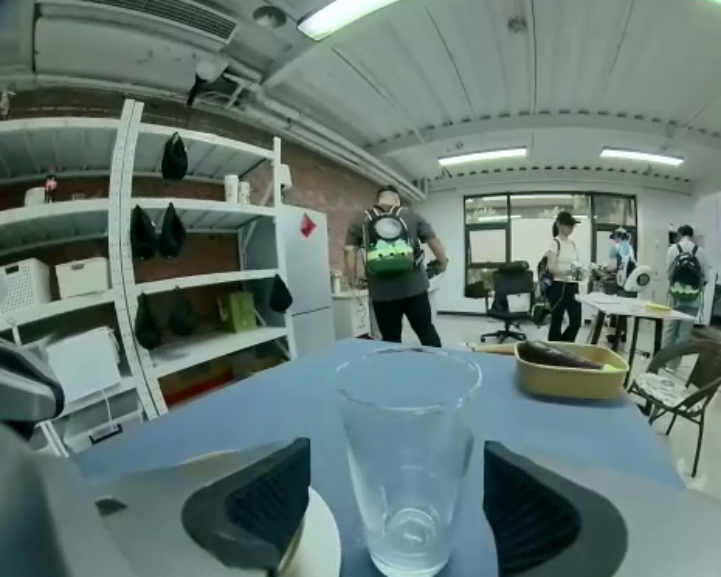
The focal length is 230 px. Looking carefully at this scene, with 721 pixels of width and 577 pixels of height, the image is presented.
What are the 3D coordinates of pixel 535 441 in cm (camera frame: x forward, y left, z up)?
(17.3, -18.5, -15.8)

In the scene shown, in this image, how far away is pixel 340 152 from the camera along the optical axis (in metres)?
2.772

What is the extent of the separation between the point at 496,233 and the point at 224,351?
4.906m

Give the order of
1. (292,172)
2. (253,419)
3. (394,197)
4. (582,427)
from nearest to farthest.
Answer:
(582,427)
(253,419)
(394,197)
(292,172)

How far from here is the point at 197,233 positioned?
5.707 feet

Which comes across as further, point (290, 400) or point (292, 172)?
point (292, 172)

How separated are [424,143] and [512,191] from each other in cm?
243.1

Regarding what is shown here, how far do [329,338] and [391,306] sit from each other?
709 millimetres

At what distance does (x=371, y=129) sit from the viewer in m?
2.946

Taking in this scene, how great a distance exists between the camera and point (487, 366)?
37.8 centimetres

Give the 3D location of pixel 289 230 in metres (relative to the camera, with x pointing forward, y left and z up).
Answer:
(1.764, 0.537, 0.443)

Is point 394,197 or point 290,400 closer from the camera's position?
point 290,400

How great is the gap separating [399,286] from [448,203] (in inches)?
151.28

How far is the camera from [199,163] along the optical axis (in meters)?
1.501

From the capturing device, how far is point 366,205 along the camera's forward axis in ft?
11.924

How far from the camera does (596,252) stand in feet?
10.388

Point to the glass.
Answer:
[407, 464]

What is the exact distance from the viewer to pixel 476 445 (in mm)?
190
